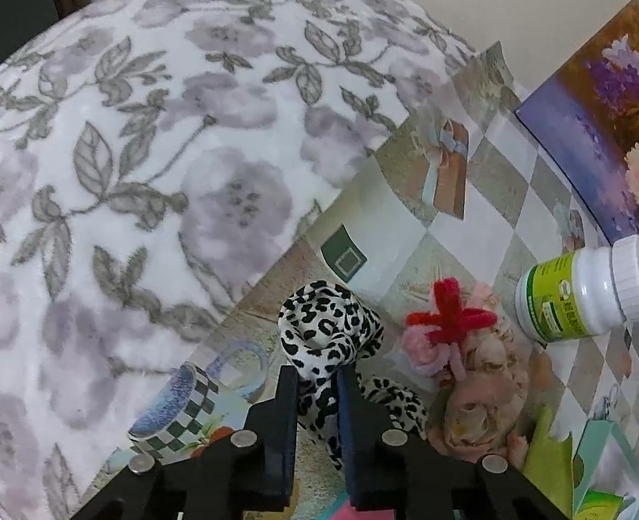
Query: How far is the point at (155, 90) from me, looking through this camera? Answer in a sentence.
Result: Its depth is about 17.8 centimetres.
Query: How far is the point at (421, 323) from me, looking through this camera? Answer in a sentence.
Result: Its depth is about 16.3 centimetres.
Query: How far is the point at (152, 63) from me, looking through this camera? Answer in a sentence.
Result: Its depth is about 18.4 centimetres.
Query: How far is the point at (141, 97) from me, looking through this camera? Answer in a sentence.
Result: Its depth is about 17.4 centimetres.
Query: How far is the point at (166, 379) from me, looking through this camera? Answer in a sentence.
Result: Its depth is about 13.4 centimetres.
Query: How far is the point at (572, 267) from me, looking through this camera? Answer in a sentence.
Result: Its depth is about 16.1 centimetres.
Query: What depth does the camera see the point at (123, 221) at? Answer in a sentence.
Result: The depth is 15.0 centimetres.
